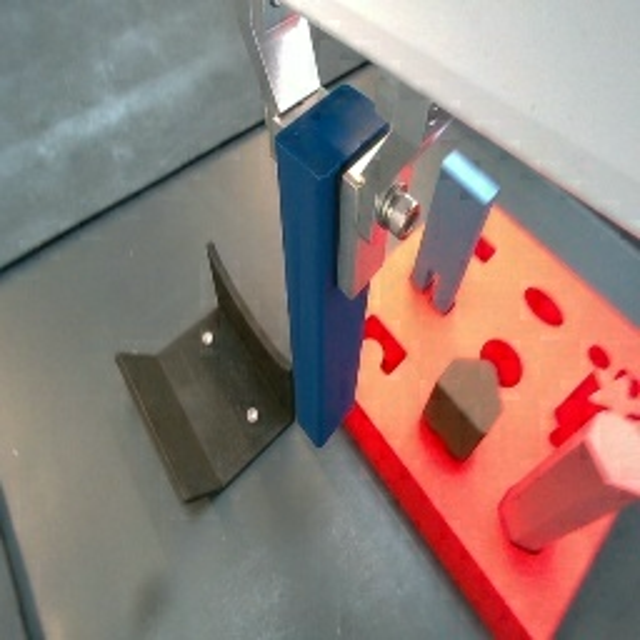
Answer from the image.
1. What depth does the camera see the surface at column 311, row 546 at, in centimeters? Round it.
~31 centimeters
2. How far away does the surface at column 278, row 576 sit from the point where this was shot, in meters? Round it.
~0.30 meters
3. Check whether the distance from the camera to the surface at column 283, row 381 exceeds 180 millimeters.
yep
